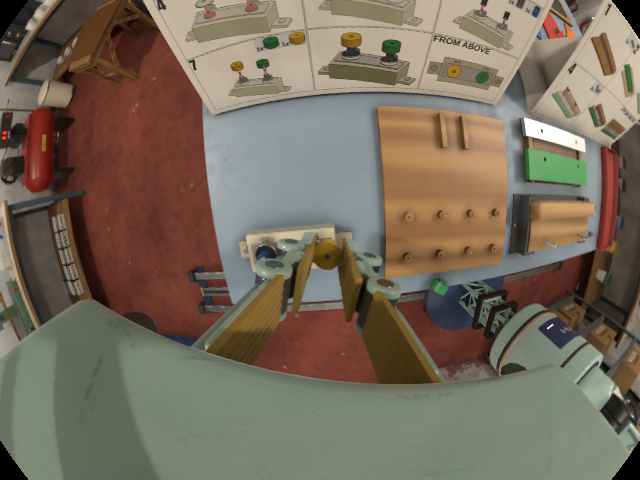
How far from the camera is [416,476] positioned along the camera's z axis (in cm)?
1.4

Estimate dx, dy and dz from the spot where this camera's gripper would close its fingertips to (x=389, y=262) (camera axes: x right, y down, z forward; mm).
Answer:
(88, 13, 98)

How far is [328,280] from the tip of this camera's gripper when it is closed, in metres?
0.123

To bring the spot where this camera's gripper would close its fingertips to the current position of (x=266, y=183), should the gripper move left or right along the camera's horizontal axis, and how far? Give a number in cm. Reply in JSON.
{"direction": "left", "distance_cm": 7.6}

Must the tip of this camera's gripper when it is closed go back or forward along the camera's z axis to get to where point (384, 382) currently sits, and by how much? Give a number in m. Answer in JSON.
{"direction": "back", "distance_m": 0.114}

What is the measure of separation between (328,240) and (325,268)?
0.086ft

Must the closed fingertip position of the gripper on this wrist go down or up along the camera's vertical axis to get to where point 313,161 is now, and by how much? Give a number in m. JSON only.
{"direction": "up", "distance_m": 0.116}

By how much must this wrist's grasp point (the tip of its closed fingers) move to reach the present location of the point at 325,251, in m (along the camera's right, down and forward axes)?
(-0.001, -0.007, 0.007)

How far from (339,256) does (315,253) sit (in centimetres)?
2.2

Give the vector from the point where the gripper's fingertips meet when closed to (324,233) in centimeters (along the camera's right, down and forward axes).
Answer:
(-0.1, -2.5, 6.9)

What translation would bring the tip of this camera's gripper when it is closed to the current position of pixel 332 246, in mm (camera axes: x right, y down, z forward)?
(5, -11, 5)

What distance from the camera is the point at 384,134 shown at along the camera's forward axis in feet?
0.837

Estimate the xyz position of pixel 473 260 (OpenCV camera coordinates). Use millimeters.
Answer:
(235, 31, 292)

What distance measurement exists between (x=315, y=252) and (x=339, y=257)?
22mm

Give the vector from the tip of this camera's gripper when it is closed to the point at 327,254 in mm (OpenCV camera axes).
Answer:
(1, -3, 23)

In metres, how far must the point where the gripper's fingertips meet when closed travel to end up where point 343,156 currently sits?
0.144

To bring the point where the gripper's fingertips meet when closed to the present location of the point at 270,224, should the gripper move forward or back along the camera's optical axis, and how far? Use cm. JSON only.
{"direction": "forward", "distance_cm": 9.9}

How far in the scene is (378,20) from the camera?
0.144 meters

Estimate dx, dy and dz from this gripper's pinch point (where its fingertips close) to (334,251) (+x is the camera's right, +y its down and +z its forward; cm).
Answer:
(0.7, -0.7, 0.6)

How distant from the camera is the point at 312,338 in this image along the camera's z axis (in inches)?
53.04
